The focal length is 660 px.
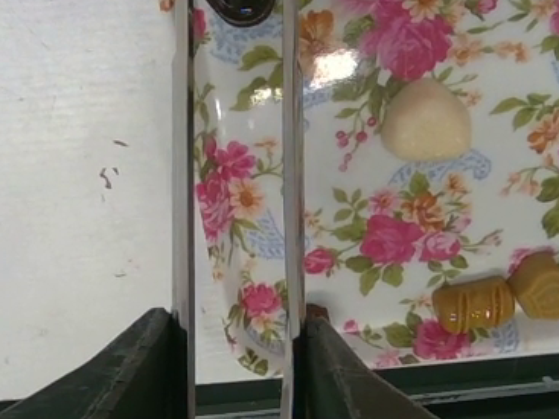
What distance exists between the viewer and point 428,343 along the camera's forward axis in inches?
11.36

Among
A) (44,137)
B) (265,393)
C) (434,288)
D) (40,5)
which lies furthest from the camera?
(265,393)

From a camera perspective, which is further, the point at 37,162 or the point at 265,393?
the point at 265,393

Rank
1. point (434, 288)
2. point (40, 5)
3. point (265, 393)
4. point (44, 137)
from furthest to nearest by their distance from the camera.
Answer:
point (265, 393) > point (434, 288) > point (44, 137) > point (40, 5)

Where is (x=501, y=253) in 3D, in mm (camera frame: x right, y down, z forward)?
(94, 19, 281)

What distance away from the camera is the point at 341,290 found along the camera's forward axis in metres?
0.28

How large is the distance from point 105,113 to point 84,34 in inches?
1.16

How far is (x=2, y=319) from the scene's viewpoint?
287 millimetres

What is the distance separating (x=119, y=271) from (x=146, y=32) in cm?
10.1

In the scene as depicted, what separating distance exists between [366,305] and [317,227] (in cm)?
4.5

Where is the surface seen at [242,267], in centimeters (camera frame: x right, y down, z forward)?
(-1.6, 2.5, 27.8)

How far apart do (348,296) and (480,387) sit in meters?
0.10

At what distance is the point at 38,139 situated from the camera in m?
0.25

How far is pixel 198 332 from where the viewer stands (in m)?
0.30

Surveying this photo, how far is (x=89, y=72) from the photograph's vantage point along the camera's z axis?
0.797 ft

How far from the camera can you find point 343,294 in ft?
0.94

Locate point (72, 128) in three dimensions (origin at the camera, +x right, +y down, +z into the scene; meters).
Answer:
(-0.079, -0.030, 0.252)

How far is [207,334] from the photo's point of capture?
29.6 cm

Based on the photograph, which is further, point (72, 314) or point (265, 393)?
point (265, 393)

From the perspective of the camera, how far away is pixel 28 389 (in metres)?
0.31

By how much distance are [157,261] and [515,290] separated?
0.498ft

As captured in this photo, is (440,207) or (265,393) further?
(265,393)

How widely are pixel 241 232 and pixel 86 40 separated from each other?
0.309 ft
